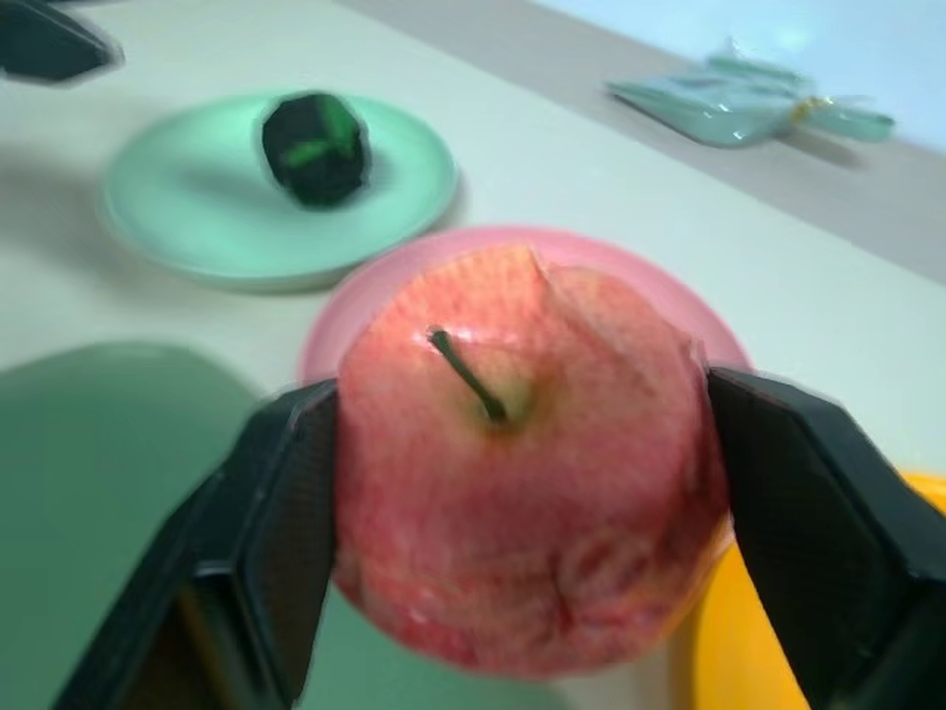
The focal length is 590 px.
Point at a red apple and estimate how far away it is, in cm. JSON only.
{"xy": [534, 503], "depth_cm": 8.0}
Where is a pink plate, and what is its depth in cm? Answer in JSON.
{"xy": [379, 277], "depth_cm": 29.4}
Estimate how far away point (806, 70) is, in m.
0.490
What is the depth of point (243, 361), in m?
0.264
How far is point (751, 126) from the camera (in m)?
0.469
